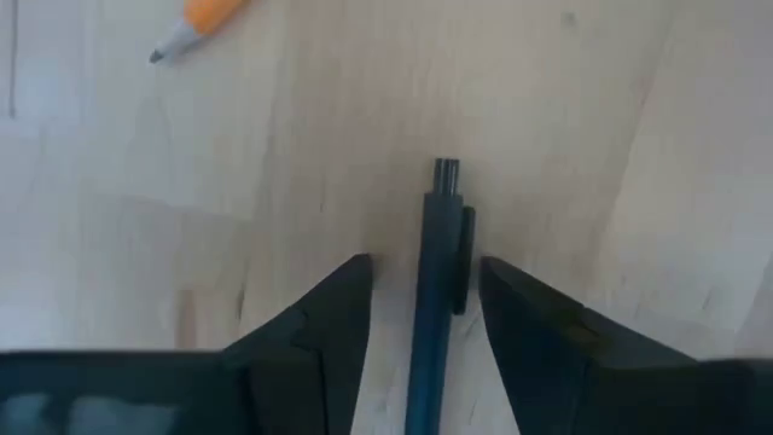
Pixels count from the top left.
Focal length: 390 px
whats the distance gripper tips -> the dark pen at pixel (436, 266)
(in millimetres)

15 mm

